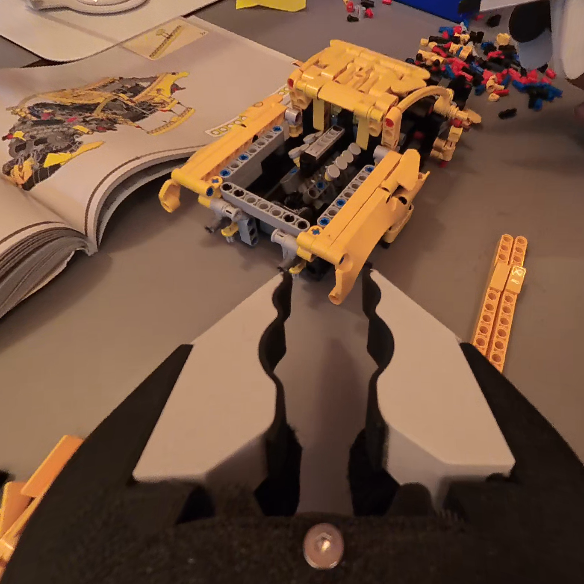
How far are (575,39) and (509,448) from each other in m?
0.253

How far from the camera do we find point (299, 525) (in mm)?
50

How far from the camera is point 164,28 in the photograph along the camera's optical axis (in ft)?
1.246

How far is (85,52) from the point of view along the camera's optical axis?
0.352 meters

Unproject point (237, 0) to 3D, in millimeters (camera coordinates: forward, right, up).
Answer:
(414, -56, 327)

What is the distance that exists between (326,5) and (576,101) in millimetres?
293

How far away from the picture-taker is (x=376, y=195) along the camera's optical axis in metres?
0.178

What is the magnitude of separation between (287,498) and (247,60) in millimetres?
369

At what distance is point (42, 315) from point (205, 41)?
0.309 meters

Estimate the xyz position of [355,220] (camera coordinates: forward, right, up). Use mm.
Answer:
(169, 33, 35)

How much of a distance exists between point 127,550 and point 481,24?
0.536 metres

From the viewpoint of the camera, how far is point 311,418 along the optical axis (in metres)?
0.166

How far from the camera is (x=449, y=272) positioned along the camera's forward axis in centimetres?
20.6

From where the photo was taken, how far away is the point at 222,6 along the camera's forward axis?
1.352 ft

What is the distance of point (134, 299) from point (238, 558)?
183 mm

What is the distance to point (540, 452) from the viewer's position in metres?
0.060

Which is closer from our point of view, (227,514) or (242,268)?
(227,514)

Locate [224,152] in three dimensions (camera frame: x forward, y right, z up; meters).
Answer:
(0.201, -0.035, 0.076)

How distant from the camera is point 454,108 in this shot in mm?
224
